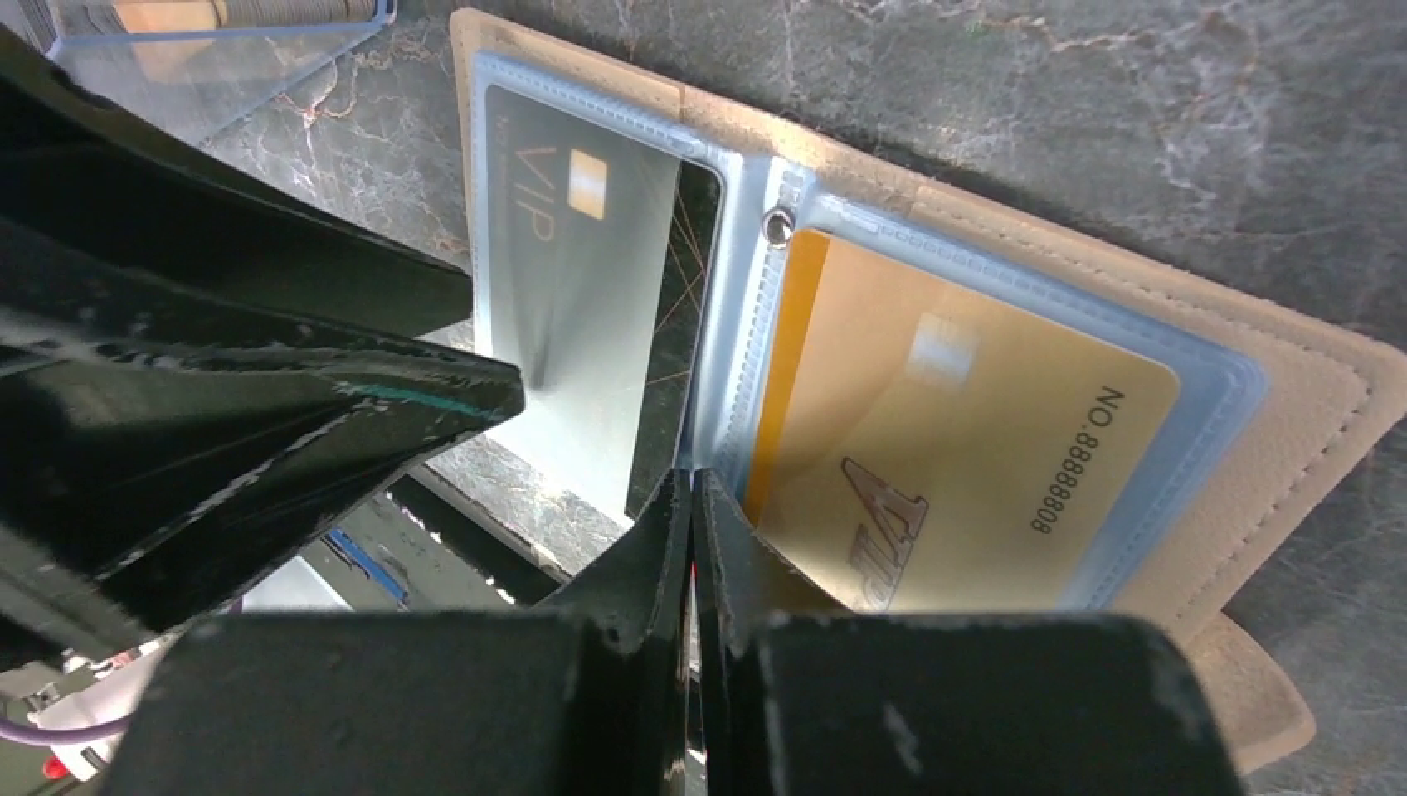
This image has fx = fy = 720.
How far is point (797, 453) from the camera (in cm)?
12.6
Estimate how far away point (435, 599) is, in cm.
29.9
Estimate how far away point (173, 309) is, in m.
0.099
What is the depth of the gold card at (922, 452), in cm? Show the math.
Real span ~ 5.5 cm
Endpoints: (765, 392), (1103, 522)
Span in pixels = sqrt((1103 - 765)**2 + (522 - 392)**2) = 362 px
Depth = focal length * real span / span in pixels = 720 * 5.5 / 362 = 10.9 cm
